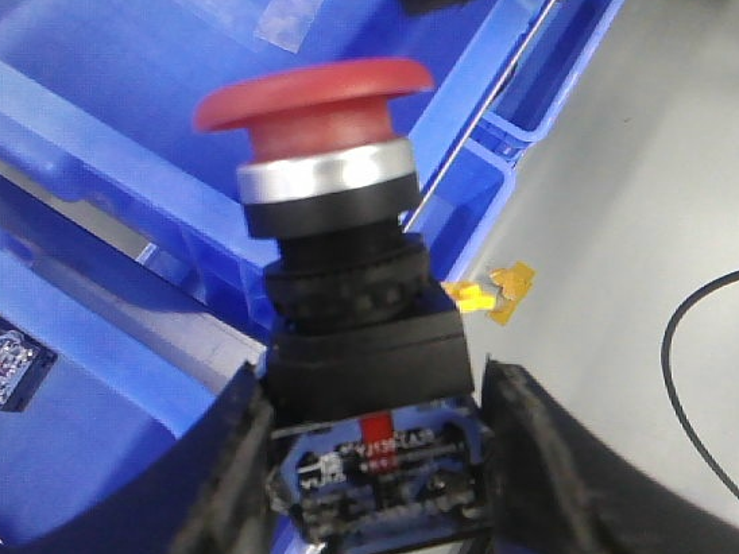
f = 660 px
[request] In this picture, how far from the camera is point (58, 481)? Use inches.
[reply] Point (58, 481) sits about 13.3 inches away.
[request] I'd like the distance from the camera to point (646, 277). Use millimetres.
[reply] Depth: 1207 millimetres.
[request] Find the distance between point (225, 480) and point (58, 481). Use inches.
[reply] Estimated: 12.0 inches.
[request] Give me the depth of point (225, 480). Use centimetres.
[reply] About 7.8 centimetres.
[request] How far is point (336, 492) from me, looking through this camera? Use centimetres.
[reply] I'd say 11.1 centimetres.
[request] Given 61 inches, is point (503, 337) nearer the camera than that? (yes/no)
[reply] yes
